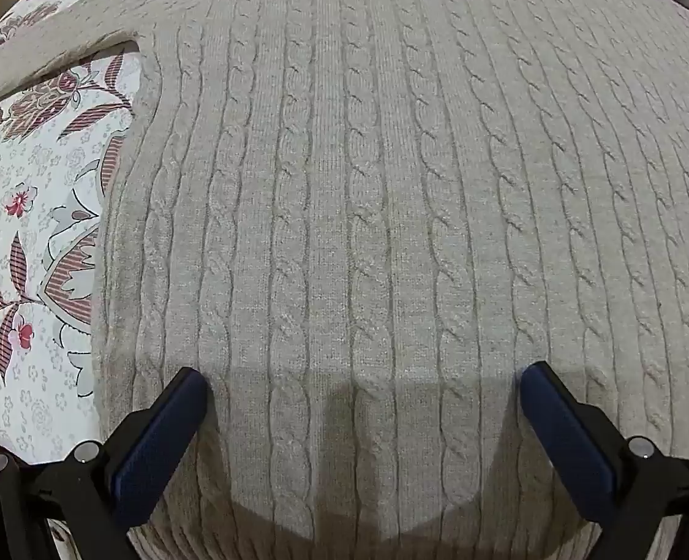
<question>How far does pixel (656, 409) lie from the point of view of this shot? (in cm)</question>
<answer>~9.7 cm</answer>
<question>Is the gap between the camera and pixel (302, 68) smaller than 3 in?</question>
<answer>no</answer>
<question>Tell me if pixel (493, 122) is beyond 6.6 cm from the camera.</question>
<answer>yes</answer>
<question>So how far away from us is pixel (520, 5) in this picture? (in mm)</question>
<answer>~167 mm</answer>
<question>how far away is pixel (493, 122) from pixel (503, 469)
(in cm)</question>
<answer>~12.8 cm</answer>
